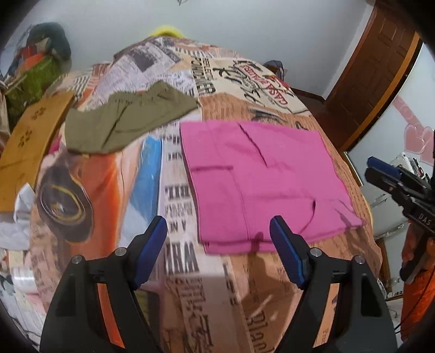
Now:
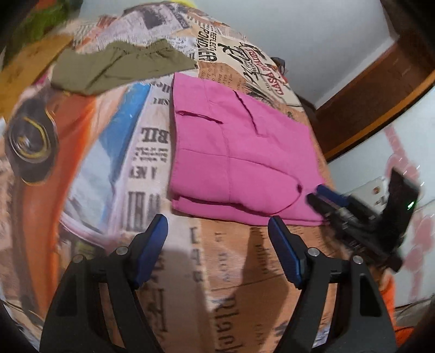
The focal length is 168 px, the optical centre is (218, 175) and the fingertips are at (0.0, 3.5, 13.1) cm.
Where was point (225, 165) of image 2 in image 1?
[241, 209]
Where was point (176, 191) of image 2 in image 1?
[205, 238]
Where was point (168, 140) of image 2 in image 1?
[189, 193]
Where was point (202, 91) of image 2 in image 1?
[208, 136]
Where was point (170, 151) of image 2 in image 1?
[193, 204]
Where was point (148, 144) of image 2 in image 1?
[174, 201]
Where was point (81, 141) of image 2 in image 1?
[112, 200]
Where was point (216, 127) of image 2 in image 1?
[226, 175]
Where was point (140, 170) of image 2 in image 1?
[172, 225]
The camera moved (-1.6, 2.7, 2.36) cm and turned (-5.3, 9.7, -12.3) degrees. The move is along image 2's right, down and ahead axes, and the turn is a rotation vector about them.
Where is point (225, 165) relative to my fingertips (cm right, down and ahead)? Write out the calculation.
Match in image 1: (241, 209)
Lens distortion: small
Without the rotation = (241, 209) rotated by (5.3, -9.7, 12.3) degrees = (207, 194)
Disparity in y = 194 - 165 = 29 px
Pixels from centre = 194 - 175 = 19 px
Depth = (focal length * move down - pixels from centre * move ahead) / disparity = (168 * 2.7 - 19 * 2.36) / 29 = (453.6 - 44.84) / 29 = 408.76 / 29 = 14.1 cm
Right of the camera = (x - centre x) * depth / focal length = (225 - 218) * 14.1 / 168 = 0.6 cm
Down from the camera = (y - centre y) * depth / focal length = (165 - 175) * 14.1 / 168 = -0.8 cm
From the fingertips = (right, down, depth) - fingertips = (0.6, -0.8, 14.1) - (0.0, 3.5, 13.1) = (0.6, -4.3, 1.0) cm
If I closed now, would that point be between the fingertips? no
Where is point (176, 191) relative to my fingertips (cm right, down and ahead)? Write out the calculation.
Match in image 1: (205, 238)
Lens distortion: too large to triangulate
Depth ≈ 11.8 cm
Right of the camera = (x - centre x) * depth / focal length = (176 - 218) * 11.8 / 168 = -3.0 cm
Down from the camera = (y - centre y) * depth / focal length = (191 - 175) * 11.8 / 168 = 1.1 cm
From the fingertips = (right, down, depth) - fingertips = (-3.0, 1.1, 11.8) - (0.0, 3.5, 13.1) = (-3.0, -2.4, -1.3) cm
If I closed now, would that point be between the fingertips? no
